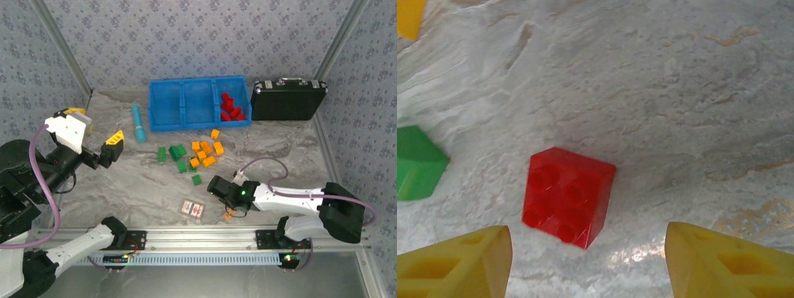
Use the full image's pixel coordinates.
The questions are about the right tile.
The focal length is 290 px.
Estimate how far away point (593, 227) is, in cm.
11.5
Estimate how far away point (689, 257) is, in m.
0.074
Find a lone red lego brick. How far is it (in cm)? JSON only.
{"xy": [568, 196], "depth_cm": 10.9}
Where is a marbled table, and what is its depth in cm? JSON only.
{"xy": [681, 62], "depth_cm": 10.8}
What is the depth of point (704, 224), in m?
0.112
